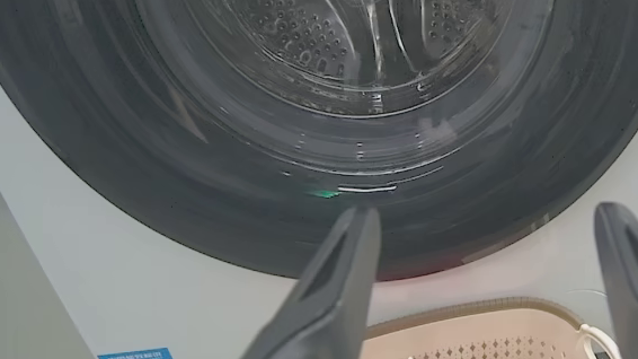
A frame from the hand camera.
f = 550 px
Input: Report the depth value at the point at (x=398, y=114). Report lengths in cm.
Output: Maybe 47.9 centimetres.
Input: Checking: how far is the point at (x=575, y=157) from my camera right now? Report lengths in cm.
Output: Close to 39.7 centimetres.
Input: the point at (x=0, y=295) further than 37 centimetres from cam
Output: Yes.
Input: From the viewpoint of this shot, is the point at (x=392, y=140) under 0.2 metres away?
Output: No.
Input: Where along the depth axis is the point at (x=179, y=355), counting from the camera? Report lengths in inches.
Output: Close to 23.3 inches.
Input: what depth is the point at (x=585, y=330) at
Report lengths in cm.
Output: Looks like 47.2 centimetres.
